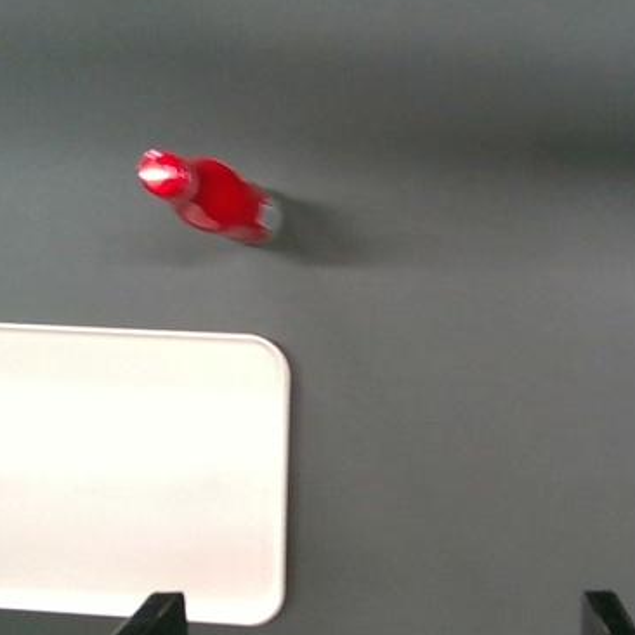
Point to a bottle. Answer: (212,196)
